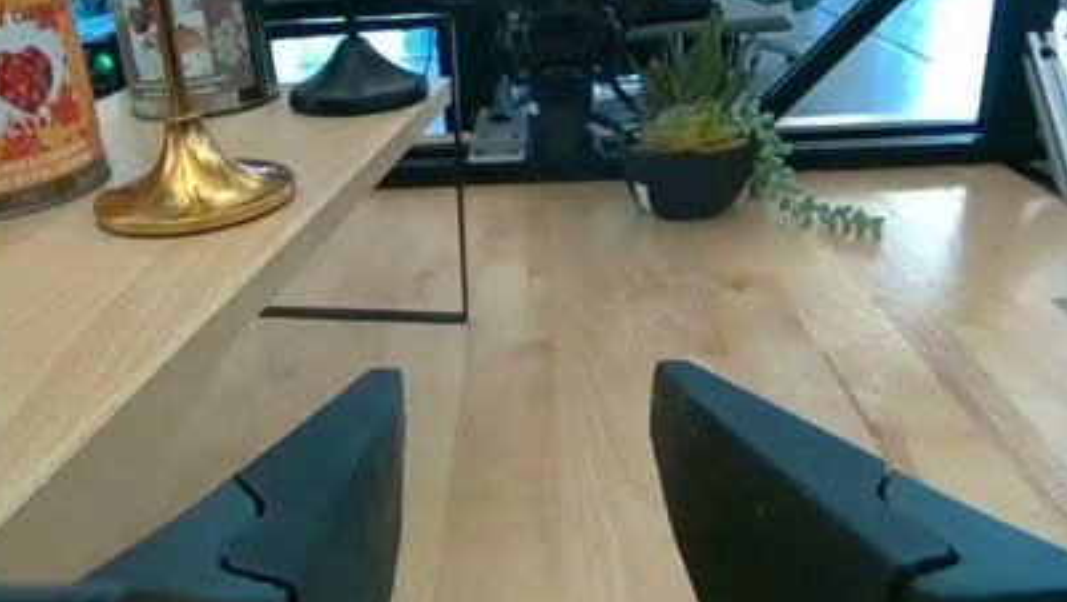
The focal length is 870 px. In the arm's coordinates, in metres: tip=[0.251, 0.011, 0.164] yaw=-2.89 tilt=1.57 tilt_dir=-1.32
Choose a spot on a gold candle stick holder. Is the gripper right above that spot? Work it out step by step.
Gold candle stick holder: pixel (200, 193)
Where the gripper would land: below the picture
Gap right in the picture ≈ -0.089 m
Gap up in the picture ≈ 0.165 m
Picture right, in the arm's axes = (cos(yaw), sin(yaw)) = (cos(-2.89), sin(-2.89)) = (-0.969, -0.249)
Picture up, in the arm's axes = (-sin(yaw), cos(yaw)) = (0.249, -0.969)
Move = gap right * picture right + gap up * picture up = -0.089 * (-0.969, -0.249) + 0.165 * (0.249, -0.969) = (0.127, -0.138) m
Target = tip + move = (0.251, 0.011) + (0.127, -0.138) = (0.378, -0.127) m
Distance to move = sqrt(0.127^2 + (-0.138)^2) = 0.188 m
Lined up (within 0.02 m)? 0.188 >= 0.02, so no
